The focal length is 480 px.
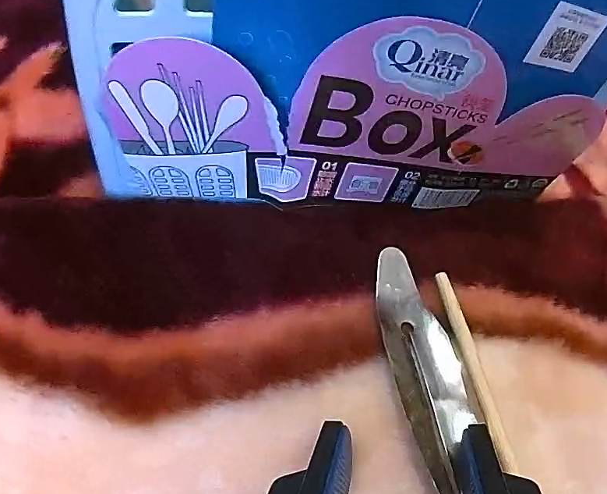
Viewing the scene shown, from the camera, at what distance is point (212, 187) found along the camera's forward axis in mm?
164

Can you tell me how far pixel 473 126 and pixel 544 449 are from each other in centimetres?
10.2

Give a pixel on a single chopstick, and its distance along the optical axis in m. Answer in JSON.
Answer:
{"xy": [471, 364], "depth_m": 0.132}

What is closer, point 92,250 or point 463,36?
point 463,36

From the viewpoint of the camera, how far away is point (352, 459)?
116 millimetres

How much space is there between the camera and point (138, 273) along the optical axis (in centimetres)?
14.7

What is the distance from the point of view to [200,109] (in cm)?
13.4

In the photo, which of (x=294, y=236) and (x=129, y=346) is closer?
(x=129, y=346)

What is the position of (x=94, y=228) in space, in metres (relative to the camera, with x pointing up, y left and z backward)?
(0.008, 0.073, -0.157)

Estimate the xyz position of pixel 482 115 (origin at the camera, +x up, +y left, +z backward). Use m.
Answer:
(0.042, -0.053, -0.138)

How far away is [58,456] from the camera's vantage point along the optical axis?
109mm

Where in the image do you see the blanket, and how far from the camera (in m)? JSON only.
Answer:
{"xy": [31, 481], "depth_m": 0.104}

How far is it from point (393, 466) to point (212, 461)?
0.048 meters

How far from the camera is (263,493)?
10.9 cm

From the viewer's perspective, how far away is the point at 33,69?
0.712 ft

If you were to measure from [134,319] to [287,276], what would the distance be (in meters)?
0.049

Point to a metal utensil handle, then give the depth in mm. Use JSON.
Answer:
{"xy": [421, 357], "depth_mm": 130}

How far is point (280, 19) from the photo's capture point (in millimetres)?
111

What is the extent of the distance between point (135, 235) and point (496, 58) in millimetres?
124

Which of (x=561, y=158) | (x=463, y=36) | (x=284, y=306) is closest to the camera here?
(x=463, y=36)
